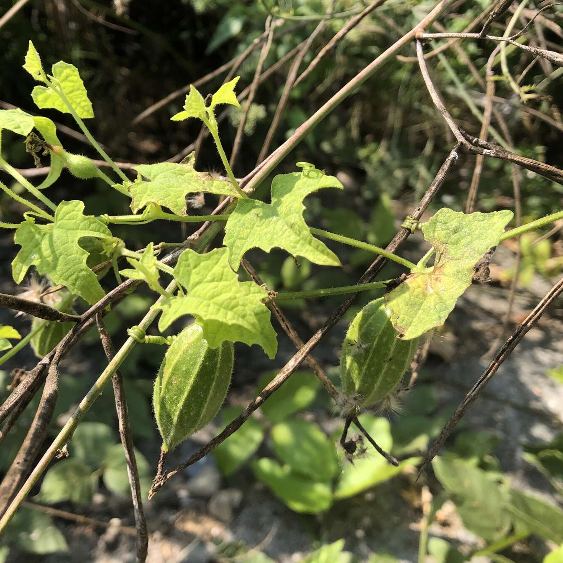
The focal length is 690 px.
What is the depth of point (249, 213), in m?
0.260
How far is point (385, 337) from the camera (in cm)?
29.0
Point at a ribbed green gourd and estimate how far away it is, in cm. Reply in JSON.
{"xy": [190, 385], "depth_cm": 29.3}
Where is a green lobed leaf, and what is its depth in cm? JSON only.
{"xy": [446, 268], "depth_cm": 26.2}
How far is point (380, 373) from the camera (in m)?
0.295
